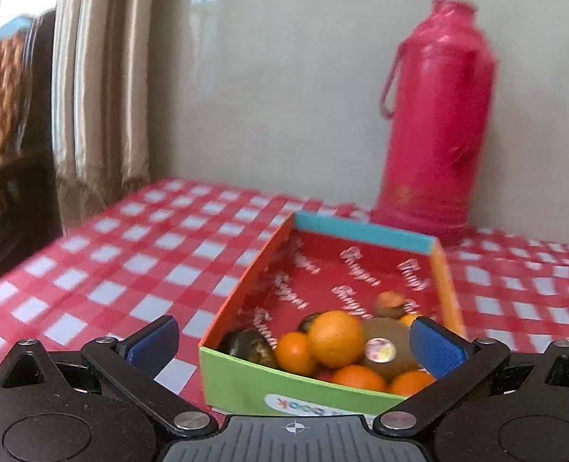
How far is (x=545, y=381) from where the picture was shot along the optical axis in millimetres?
63

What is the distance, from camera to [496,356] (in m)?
0.079

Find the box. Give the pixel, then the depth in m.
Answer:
(244, 281), 0.262 m

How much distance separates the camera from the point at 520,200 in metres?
0.541

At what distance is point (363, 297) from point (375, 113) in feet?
1.151

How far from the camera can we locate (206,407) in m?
0.211

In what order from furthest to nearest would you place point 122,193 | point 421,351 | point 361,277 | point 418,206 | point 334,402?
point 122,193, point 418,206, point 361,277, point 334,402, point 421,351

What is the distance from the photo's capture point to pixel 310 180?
63.5 centimetres

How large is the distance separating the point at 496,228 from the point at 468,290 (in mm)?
276

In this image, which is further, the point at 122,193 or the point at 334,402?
the point at 122,193

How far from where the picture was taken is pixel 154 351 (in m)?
0.109

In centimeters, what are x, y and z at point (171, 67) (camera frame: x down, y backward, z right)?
(-32.2, -61.8, -22.5)

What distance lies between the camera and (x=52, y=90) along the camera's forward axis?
21.23 inches

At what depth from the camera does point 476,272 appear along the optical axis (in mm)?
407

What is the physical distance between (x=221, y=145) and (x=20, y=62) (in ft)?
1.704

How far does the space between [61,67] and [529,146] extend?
2.831 ft

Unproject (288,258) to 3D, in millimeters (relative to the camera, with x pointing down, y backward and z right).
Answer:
(31, -395, 5)

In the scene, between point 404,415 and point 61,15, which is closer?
point 404,415
